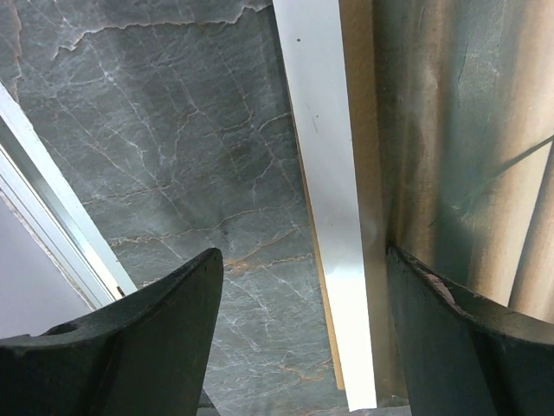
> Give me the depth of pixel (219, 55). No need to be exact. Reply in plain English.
4 in or so.
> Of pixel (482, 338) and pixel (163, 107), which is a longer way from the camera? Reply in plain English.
Pixel (163, 107) is further.
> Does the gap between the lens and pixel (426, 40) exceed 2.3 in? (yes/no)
Yes.
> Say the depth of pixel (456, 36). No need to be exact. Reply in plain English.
That's 4 in.
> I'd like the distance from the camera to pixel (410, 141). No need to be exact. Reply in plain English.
5 in, roughly.
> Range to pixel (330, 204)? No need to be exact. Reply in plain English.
Around 5 in.
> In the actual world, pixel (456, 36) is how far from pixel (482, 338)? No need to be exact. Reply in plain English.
Around 3 in.
